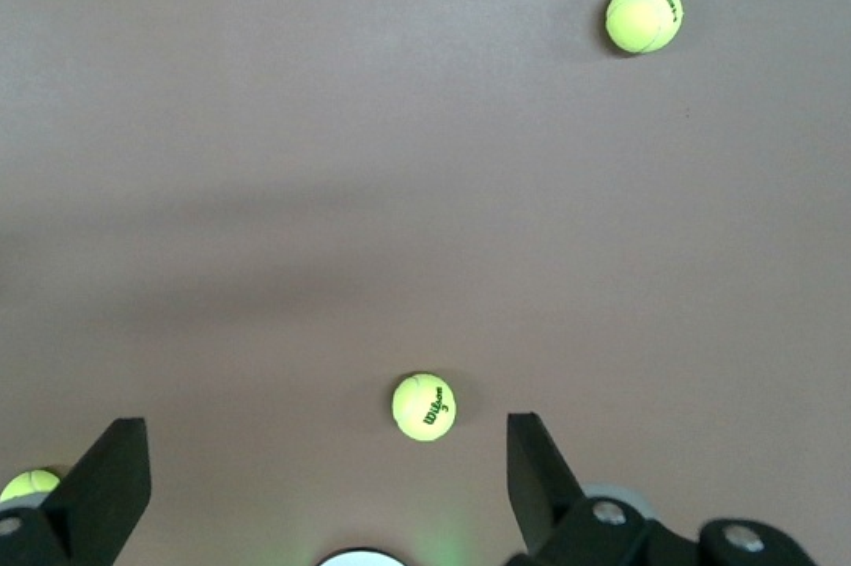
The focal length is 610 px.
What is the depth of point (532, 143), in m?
0.638
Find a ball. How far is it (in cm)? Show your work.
Position in the image: (645, 10)
Edges: (606, 16), (681, 16)
Size in the image = 681 - 606 = 75 px
Actual size ≈ 6.6 cm
Depth = focal length × actual size / size in the image = 610 × 6.6 / 75 = 53.7 cm
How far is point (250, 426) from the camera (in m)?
0.704
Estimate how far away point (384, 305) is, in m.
0.674
